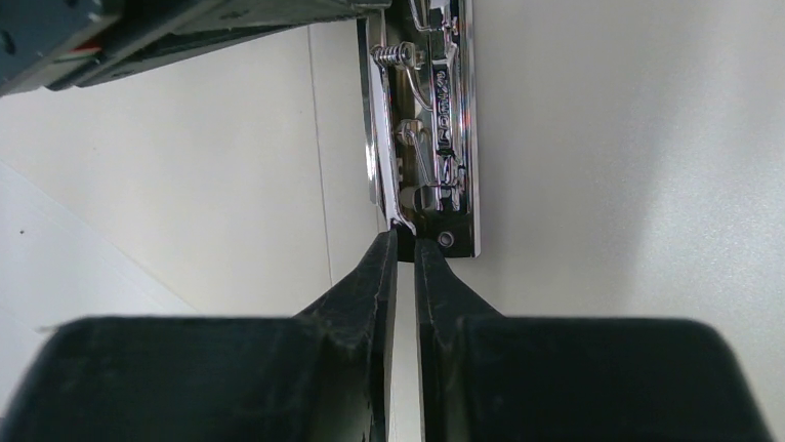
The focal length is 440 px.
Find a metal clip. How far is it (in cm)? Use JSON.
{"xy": [414, 36], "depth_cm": 13.6}
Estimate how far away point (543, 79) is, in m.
0.131
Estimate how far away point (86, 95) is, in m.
0.185
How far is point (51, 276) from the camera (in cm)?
21.1
